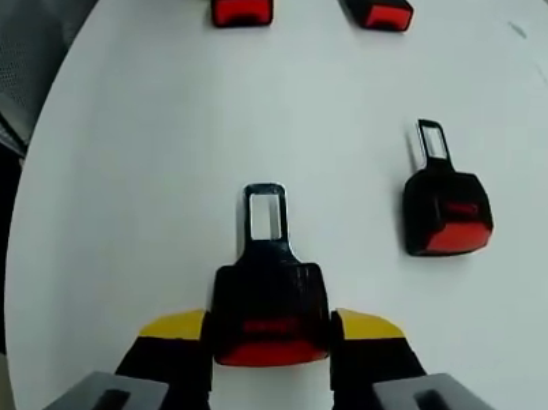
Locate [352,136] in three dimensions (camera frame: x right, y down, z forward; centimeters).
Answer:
(5.2, -4.4, 18.1)

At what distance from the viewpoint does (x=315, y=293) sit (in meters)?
0.122

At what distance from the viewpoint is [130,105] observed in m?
0.175

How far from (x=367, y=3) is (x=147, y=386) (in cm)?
29.1

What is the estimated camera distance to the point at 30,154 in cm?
15.4

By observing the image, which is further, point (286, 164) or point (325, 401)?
point (286, 164)

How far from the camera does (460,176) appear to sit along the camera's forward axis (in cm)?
14.9

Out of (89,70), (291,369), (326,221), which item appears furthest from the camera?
(89,70)

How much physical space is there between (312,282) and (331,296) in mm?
28

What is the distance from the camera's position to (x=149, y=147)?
0.539 ft

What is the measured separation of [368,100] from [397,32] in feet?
0.399

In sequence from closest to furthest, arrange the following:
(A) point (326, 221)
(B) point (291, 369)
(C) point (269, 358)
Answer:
(C) point (269, 358)
(B) point (291, 369)
(A) point (326, 221)

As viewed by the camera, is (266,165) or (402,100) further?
(402,100)

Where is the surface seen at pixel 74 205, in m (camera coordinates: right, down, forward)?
(-0.121, 0.001, 0.146)

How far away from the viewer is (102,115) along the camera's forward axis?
17.1 centimetres

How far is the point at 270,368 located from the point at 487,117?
0.273 metres

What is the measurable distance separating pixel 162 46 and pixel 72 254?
0.570 ft

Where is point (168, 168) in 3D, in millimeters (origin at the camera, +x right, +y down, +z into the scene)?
(-62, -21, 161)

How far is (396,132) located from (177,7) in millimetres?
232

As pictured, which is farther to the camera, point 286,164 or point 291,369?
point 286,164

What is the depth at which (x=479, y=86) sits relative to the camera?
0.226 metres

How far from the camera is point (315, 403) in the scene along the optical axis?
0.123 m

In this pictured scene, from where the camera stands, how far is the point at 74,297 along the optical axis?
0.128 meters
